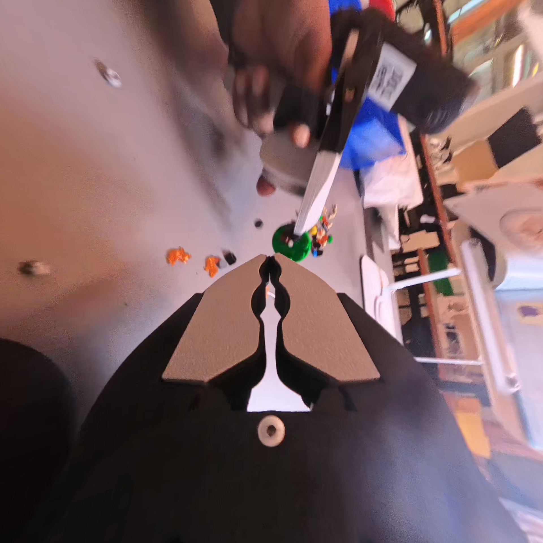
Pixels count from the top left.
[request] Tell me how far into the scene the point at [445, 278] sits, measured from the camera. Answer in feet.
[reply] Roughly 5.4 feet
[request] How far is the point at [445, 278] located from the point at [185, 310] (feet)?
[reply] Roughly 6.7 feet
[request] What is the Euclidean distance between the point at [425, 297] and the point at [484, 31] (feet)?
[reply] Roughly 18.3 feet
